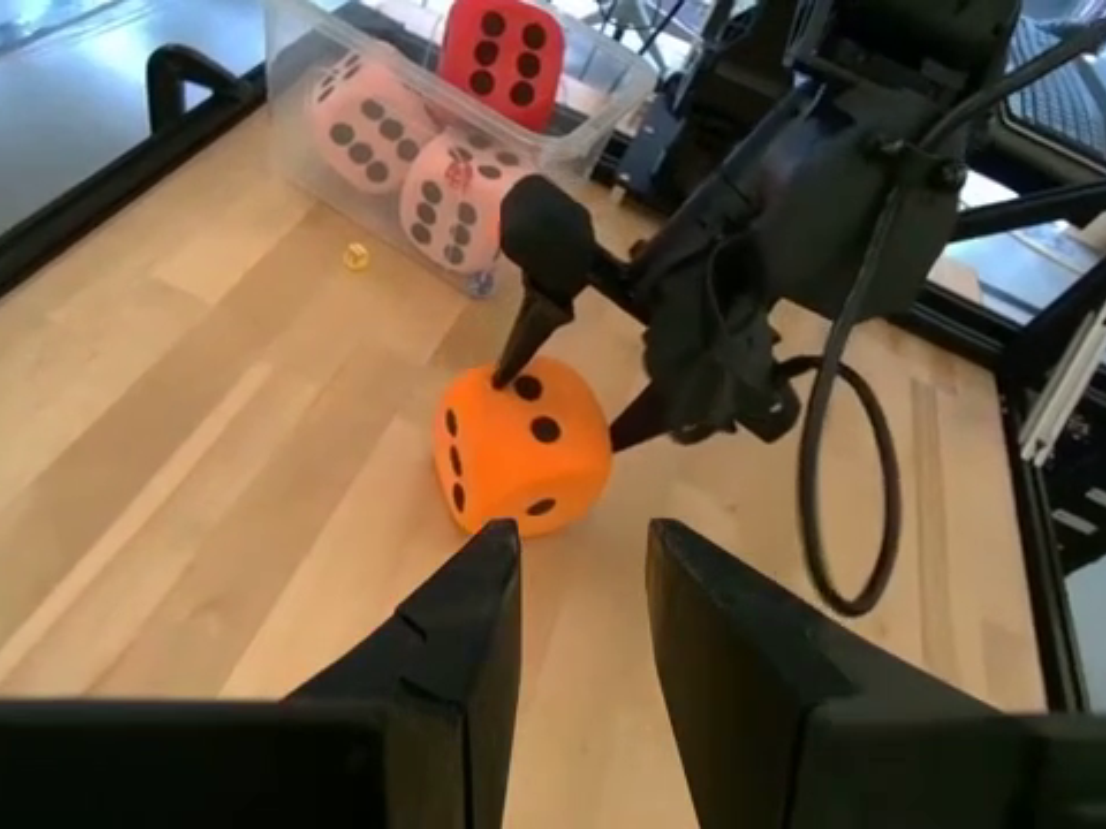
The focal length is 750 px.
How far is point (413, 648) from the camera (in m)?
0.068
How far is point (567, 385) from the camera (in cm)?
40.7
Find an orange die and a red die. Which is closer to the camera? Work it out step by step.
Orange die: at (524, 450), depth ≈ 38.1 cm
Red die: at (501, 49), depth ≈ 50.9 cm
Depths: 38.1 < 50.9
Answer: orange die
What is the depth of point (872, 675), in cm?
6.3
